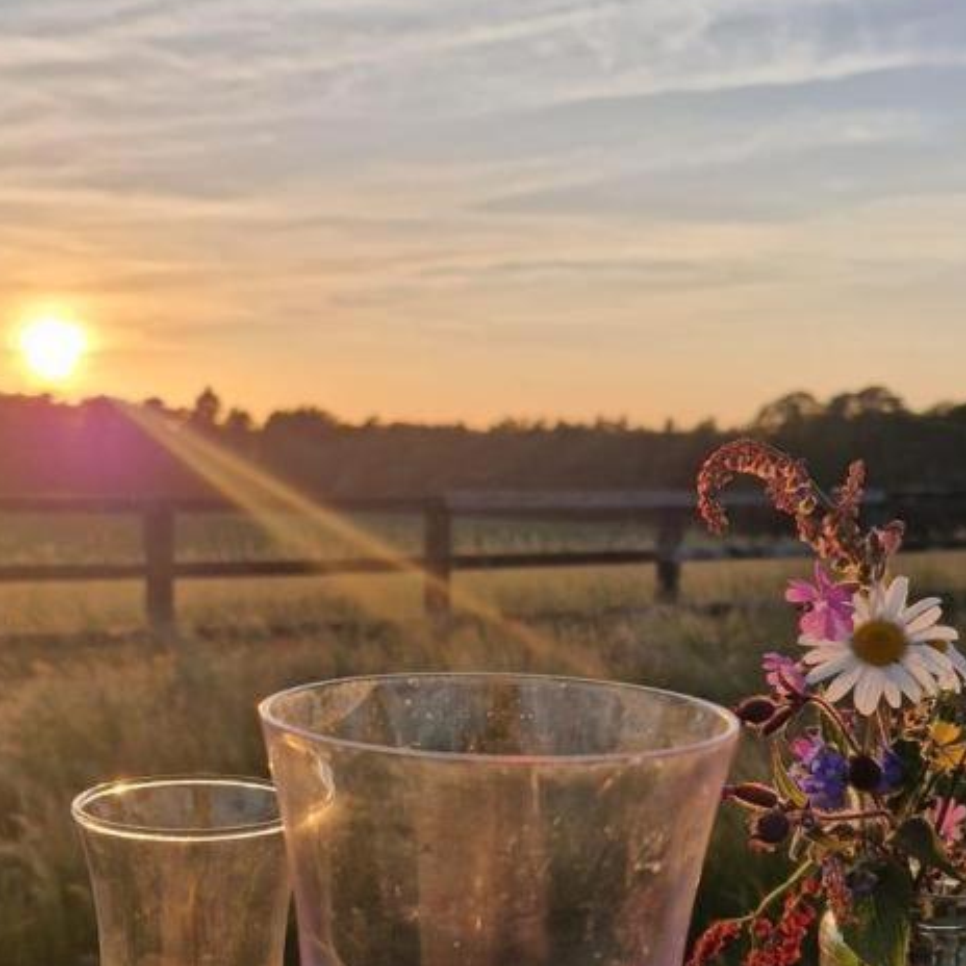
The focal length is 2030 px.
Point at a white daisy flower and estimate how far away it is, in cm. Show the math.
Pixel: (890, 652)
Edge pixels: (808, 673), (958, 633)
Span in pixels = sqrt((958 - 808)**2 + (673 - 633)**2) = 155 px
Actual span ~ 4.4 cm
Depth = focal length * actual span / span in pixels = 2030 * 4.4 / 155 = 57.6 cm
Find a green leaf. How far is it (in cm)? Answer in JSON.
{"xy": [883, 927], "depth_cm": 58.0}
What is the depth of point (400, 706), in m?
0.477
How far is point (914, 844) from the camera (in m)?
0.585
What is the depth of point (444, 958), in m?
0.428
